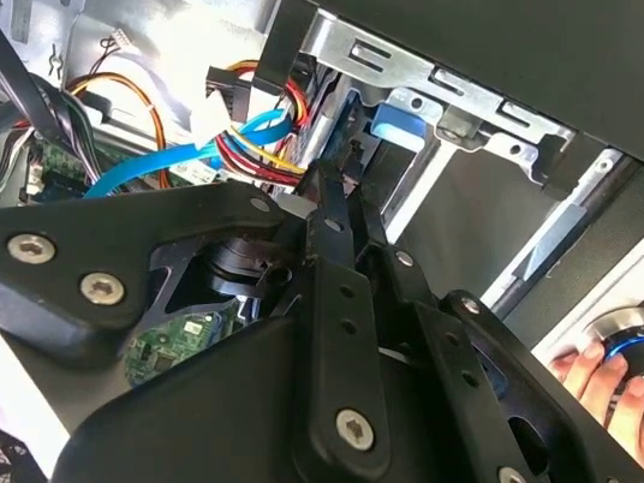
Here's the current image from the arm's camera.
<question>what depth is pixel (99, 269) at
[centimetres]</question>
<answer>about 7.2 cm</answer>
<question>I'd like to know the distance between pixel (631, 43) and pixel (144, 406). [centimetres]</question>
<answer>about 13.5 cm</answer>
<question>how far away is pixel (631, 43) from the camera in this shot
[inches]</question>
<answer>about 4.7 in</answer>
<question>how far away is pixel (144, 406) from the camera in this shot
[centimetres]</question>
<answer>about 6.0 cm</answer>
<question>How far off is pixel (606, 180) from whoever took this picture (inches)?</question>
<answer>about 5.7 in</answer>
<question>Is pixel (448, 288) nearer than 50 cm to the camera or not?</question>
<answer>yes</answer>
